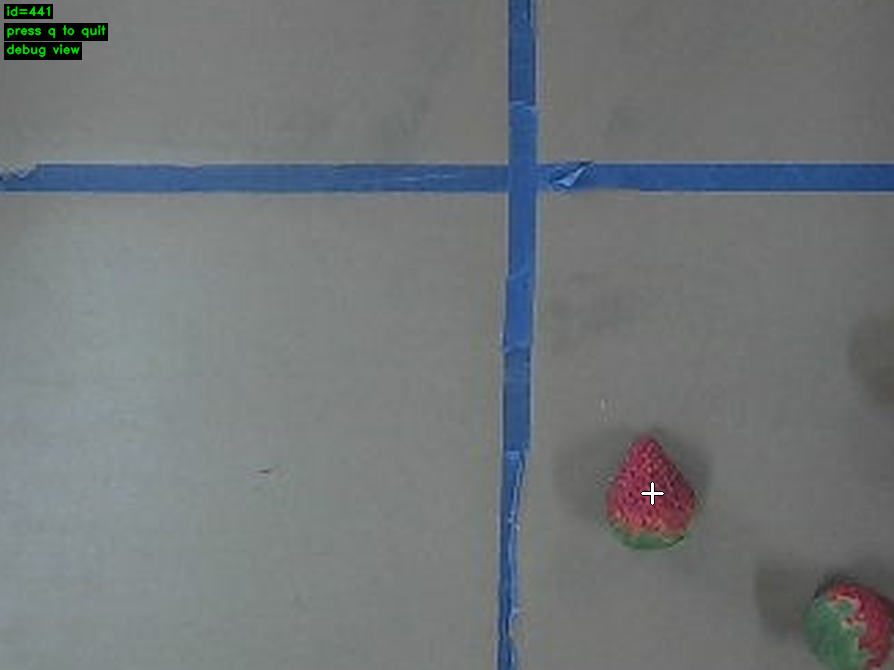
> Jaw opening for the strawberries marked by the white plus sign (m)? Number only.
0.031
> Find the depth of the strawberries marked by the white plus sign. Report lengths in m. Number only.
0.446
